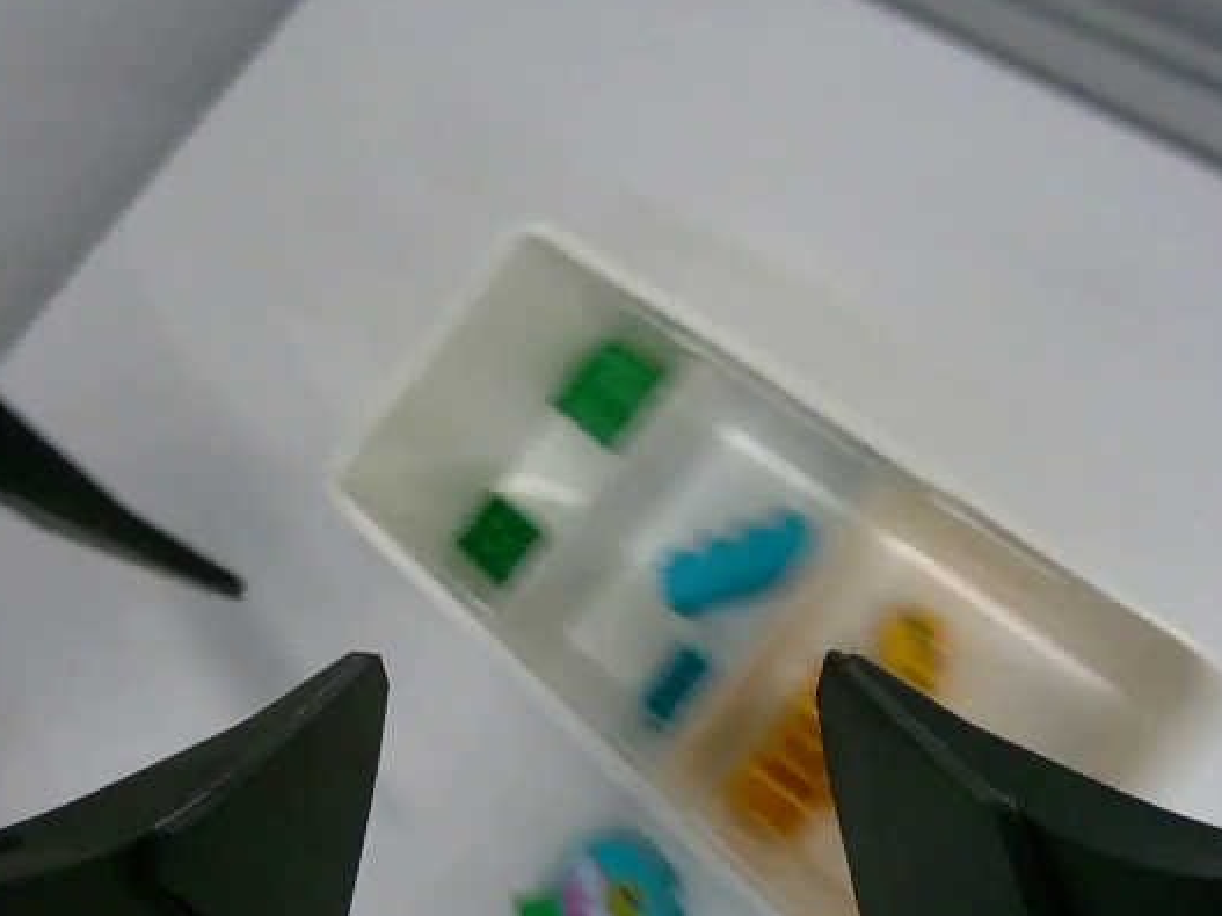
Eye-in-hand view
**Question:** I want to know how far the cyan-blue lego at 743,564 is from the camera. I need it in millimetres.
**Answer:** The camera is 358 mm from the cyan-blue lego at 743,564.

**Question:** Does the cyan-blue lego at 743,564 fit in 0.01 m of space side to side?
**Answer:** no

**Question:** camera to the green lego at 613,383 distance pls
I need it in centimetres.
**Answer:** Somewhere near 42.3 cm.

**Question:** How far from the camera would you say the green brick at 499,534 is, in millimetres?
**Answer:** Looks like 413 mm.

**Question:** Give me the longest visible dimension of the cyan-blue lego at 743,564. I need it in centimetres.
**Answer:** 6.3 cm.

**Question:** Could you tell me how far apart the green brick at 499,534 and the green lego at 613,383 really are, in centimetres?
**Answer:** Roughly 8.7 cm.

